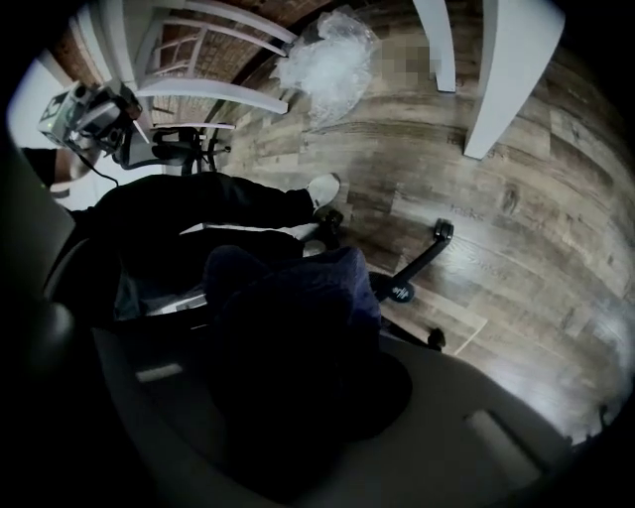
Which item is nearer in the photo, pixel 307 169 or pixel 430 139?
pixel 430 139

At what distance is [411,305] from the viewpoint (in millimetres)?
493

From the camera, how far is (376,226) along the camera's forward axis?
0.514m

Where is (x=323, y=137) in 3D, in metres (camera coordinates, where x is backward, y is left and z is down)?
(-0.541, -0.017, -0.487)

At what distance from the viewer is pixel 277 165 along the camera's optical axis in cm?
77.8

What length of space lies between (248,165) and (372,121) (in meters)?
0.971

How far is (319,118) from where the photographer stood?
0.519 m

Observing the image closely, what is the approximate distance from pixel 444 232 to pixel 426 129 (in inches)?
12.36

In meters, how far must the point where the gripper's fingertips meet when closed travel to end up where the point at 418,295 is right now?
0.517

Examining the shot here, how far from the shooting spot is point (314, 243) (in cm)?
67.7

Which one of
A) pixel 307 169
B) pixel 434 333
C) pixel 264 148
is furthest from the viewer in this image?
pixel 264 148

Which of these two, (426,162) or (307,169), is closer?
(426,162)

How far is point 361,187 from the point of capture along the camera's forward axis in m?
0.508

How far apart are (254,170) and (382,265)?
104.6cm

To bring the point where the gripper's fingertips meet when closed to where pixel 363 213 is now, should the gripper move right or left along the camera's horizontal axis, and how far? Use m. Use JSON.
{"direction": "right", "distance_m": 0.168}

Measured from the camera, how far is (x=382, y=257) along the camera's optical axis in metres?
0.528

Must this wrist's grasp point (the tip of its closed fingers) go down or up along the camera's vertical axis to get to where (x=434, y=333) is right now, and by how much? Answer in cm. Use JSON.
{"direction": "down", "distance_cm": 25.1}

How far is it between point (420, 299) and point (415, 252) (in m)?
0.175

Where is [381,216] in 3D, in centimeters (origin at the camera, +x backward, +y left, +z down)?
(-49.2, -21.4, -12.6)

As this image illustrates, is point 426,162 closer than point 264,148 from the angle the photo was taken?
Yes

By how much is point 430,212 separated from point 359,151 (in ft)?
1.051

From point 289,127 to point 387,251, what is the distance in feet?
2.551

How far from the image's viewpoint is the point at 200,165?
1.832 meters

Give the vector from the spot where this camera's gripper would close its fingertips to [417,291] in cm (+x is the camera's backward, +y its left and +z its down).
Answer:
(-36.1, -35.0, 8.2)

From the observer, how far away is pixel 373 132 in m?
0.415

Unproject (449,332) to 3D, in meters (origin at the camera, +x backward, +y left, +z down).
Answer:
(-0.406, -0.474, 0.292)

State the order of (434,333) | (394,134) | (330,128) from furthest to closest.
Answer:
1. (330,128)
2. (434,333)
3. (394,134)
